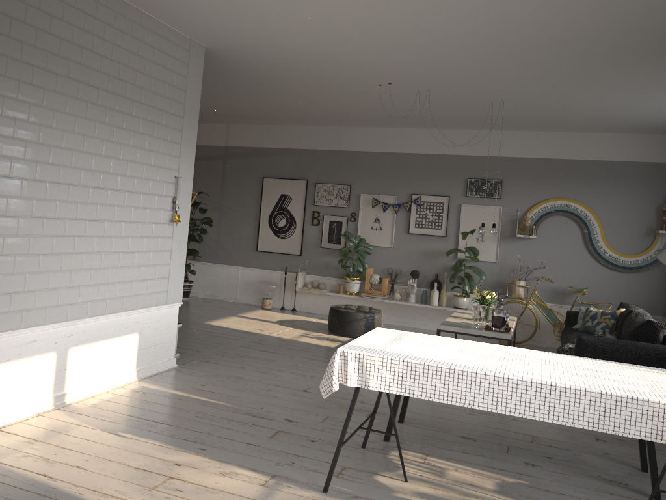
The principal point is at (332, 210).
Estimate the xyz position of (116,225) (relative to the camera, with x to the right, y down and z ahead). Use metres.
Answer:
(-1.68, 0.12, 4.45)

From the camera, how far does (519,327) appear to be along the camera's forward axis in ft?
26.7

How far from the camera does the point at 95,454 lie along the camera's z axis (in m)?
3.32

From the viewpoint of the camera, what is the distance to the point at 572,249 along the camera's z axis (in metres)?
7.96

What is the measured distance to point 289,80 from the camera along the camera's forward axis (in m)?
6.44

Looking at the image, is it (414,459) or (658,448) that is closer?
(414,459)

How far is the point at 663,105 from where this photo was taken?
613 centimetres

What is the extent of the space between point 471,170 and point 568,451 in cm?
502

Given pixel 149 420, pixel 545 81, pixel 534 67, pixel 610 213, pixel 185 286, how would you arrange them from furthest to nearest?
pixel 185 286 > pixel 610 213 > pixel 545 81 > pixel 534 67 > pixel 149 420

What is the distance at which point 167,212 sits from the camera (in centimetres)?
505

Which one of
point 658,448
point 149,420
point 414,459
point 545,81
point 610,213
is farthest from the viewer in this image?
point 610,213

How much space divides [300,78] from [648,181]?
4.89 meters

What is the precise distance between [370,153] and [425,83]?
118 inches

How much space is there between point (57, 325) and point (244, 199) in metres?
5.86

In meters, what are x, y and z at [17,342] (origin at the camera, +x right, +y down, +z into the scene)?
(-2.03, 0.85, 3.70)

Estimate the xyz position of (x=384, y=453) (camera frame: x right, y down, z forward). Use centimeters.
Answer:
(33, 156, 369)

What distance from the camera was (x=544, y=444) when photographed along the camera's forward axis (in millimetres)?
4113

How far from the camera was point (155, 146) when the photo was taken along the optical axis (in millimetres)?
4829

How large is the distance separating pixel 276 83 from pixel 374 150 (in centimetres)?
277

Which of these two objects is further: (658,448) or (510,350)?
(658,448)

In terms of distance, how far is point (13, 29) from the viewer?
3.49m

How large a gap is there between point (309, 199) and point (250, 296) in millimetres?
1909

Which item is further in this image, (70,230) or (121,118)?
(121,118)
